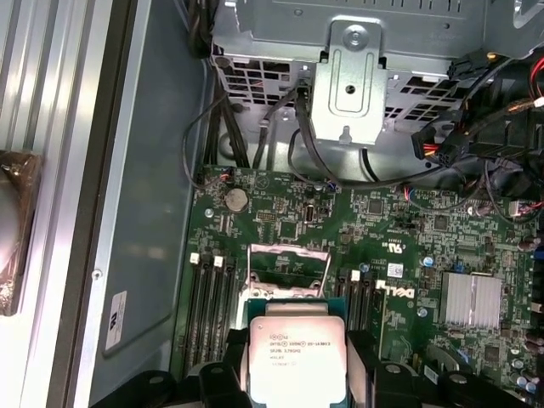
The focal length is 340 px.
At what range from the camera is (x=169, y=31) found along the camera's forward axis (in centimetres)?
20.2

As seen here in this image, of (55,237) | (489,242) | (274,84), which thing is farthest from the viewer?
(55,237)

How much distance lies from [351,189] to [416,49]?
0.379 feet

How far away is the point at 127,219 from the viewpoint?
0.174 meters

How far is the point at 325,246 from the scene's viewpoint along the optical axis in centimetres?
29.5

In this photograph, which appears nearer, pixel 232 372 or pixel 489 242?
pixel 232 372

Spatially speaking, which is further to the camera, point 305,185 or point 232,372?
point 305,185

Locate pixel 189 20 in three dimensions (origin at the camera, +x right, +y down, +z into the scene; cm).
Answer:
(-5.8, -13.2, 23.5)

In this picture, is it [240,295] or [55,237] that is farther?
[55,237]

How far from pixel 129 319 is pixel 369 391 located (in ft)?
0.510

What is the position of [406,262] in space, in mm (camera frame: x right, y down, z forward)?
(117, 47, 292)

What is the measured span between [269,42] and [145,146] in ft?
0.370

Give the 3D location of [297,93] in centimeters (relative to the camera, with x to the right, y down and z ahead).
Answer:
(1.9, -8.5, 24.8)

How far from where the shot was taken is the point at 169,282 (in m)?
0.274

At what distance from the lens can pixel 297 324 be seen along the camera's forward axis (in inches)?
5.73

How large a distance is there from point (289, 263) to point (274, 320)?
0.494 ft

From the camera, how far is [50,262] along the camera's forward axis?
329mm

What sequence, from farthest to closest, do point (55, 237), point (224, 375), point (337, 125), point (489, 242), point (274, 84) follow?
point (55, 237) → point (489, 242) → point (274, 84) → point (337, 125) → point (224, 375)

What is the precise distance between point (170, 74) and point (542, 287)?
1.127ft

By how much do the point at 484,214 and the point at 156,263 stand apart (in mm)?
275

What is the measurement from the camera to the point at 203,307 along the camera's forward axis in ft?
0.965

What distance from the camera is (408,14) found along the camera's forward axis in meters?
0.226

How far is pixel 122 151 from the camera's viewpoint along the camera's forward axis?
0.157 m
